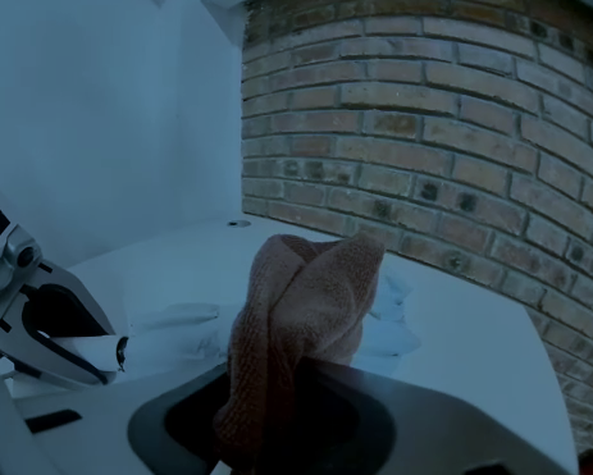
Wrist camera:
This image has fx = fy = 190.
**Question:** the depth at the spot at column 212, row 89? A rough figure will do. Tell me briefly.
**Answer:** Around 451 mm.

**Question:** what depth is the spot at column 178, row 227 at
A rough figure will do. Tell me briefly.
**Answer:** I'd estimate 464 mm.

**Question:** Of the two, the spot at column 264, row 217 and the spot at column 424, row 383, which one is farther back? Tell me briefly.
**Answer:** The spot at column 264, row 217, it's more distant.

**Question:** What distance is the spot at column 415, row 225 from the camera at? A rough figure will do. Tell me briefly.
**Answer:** The depth is 390 mm.

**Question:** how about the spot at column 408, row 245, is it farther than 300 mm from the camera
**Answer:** Yes.

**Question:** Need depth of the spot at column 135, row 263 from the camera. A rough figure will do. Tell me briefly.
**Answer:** I'd say 278 mm.

